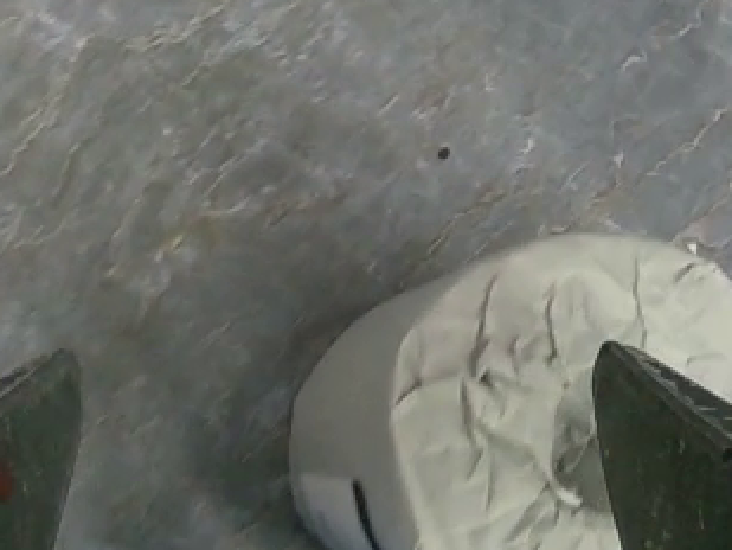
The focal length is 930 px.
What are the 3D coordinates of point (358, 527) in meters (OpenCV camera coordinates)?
(-0.002, 0.063, 0.233)

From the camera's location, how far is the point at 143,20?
319mm

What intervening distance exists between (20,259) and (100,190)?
3.4 centimetres

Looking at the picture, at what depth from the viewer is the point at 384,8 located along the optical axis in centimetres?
34.7

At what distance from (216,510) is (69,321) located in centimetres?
7.6

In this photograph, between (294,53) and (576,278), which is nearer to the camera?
(576,278)

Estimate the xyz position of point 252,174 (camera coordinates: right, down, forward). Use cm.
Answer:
(-3.9, -3.5, 31.9)

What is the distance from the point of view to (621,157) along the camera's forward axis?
0.365 metres

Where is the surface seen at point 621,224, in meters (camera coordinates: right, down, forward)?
(0.098, -0.020, 0.359)

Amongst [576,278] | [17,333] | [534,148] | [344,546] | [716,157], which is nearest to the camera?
[576,278]

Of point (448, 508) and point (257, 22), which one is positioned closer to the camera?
point (448, 508)

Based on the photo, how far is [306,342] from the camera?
0.314 m

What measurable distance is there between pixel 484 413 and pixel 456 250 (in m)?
0.139

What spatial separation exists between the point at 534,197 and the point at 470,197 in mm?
26

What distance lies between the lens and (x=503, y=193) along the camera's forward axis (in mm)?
346

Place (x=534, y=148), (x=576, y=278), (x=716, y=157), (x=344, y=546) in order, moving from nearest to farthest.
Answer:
(x=576, y=278), (x=344, y=546), (x=534, y=148), (x=716, y=157)

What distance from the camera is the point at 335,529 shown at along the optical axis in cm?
26.2

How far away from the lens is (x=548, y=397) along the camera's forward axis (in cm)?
21.0

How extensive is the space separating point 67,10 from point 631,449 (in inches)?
10.05

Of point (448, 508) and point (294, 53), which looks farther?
point (294, 53)

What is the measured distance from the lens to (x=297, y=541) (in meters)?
0.299

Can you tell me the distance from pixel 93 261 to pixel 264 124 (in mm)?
76

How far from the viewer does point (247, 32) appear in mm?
330
